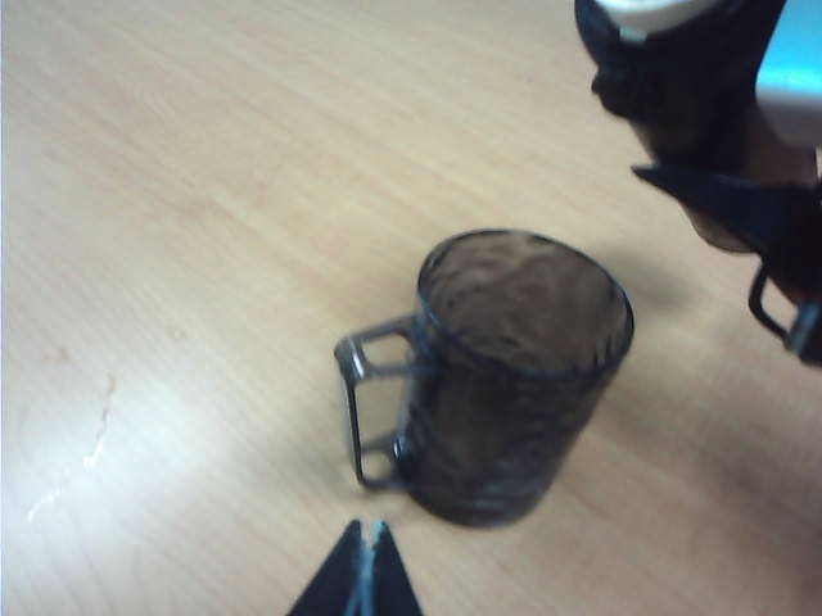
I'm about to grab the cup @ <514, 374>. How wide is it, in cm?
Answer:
Somewhere near 7.8cm.
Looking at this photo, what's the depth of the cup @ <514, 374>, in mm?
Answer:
About 176mm from the camera.
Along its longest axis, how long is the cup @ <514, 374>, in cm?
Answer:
I'd say 11.8cm.
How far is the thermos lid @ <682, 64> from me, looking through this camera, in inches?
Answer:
Maybe 6.4in.
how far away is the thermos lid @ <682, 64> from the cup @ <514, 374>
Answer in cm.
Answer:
Looks like 9.9cm.
